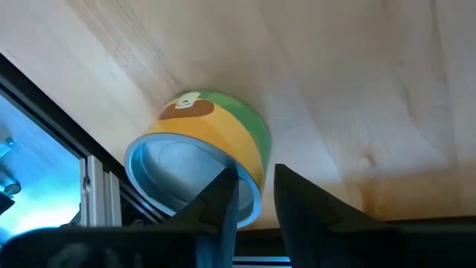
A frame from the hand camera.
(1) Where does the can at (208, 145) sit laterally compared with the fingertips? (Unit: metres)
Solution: 0.022 m to the left
